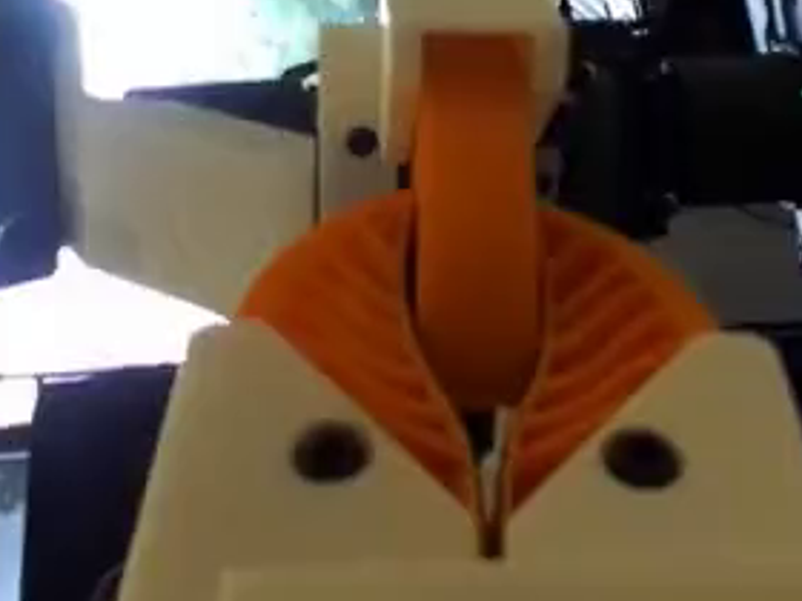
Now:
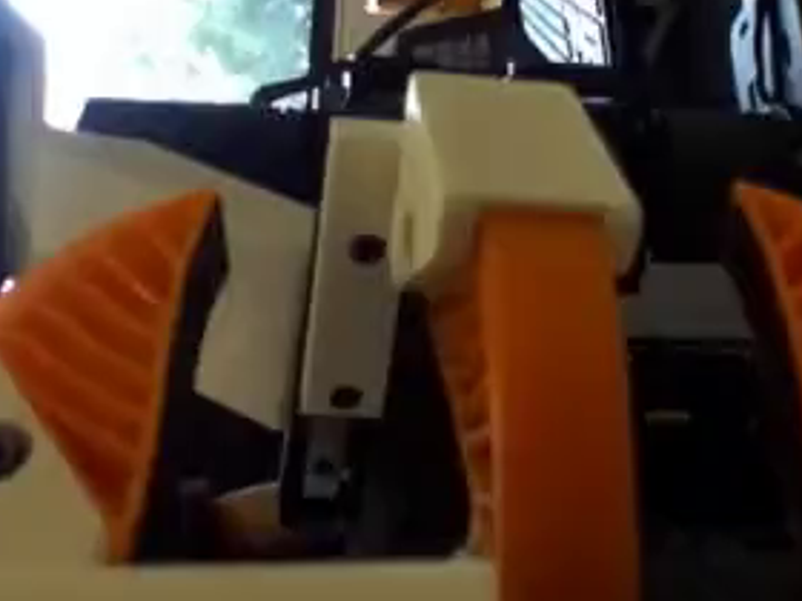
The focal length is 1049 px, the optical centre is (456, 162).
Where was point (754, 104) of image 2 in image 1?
[769, 47]
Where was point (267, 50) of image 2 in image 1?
hidden
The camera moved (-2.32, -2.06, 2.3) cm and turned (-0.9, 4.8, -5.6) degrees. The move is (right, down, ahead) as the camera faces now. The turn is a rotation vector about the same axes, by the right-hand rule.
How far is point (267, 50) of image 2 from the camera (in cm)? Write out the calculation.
Match in image 1: hidden, so can't triangulate
Depth by eye ≈ 276.5 cm
